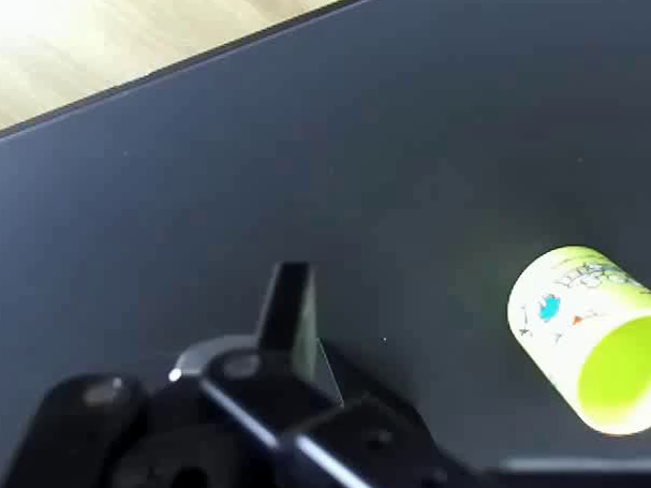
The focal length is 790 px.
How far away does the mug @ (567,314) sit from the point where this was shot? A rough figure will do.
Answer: Somewhere near 474 millimeters.
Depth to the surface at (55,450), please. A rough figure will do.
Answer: 101 millimeters from the camera.
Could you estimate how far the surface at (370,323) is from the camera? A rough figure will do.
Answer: The camera is 524 millimeters from the surface at (370,323).
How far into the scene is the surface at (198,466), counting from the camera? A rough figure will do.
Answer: Around 117 millimeters.
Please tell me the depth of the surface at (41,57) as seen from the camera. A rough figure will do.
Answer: 1174 millimeters.
